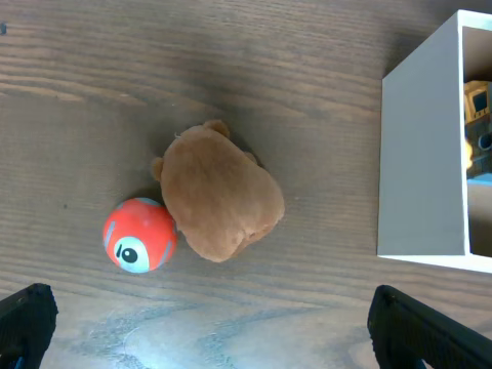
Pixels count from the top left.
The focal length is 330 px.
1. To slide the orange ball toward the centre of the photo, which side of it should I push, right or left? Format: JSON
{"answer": "left"}
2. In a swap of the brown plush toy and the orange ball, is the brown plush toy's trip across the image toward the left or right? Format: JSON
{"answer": "left"}
